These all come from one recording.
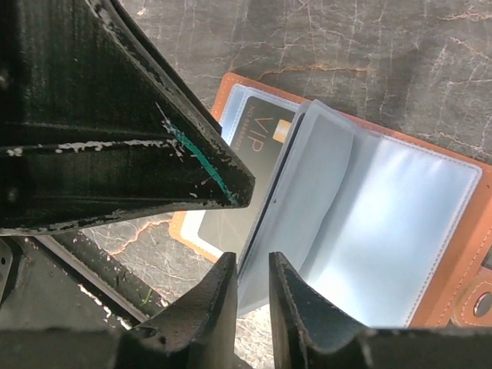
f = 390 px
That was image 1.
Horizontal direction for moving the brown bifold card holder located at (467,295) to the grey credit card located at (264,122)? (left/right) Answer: Left
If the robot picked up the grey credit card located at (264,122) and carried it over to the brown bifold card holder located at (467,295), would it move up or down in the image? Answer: Down
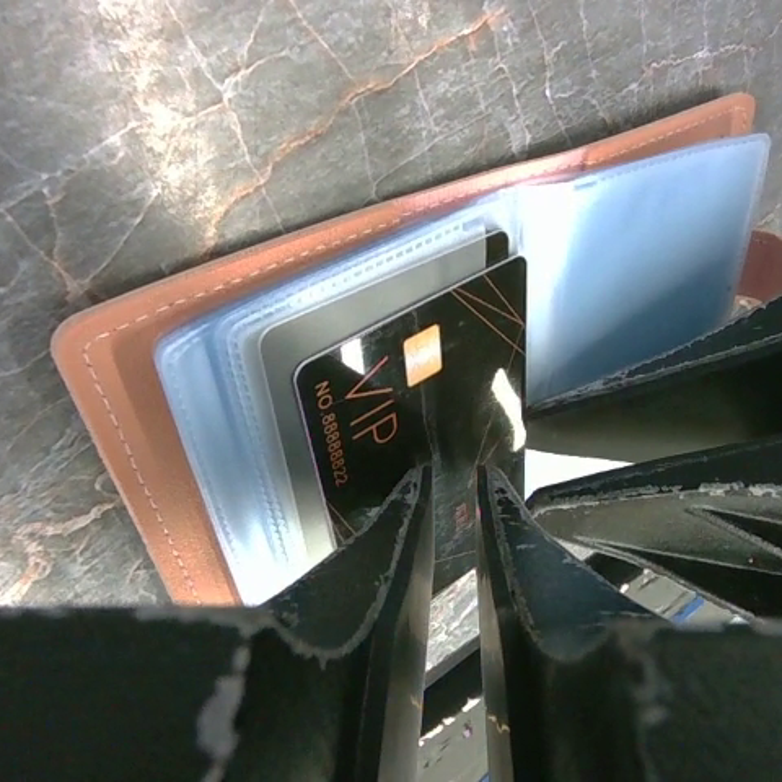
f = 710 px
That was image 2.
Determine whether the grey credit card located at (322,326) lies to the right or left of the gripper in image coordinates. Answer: Left
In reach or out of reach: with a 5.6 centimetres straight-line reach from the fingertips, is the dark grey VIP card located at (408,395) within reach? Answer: Yes
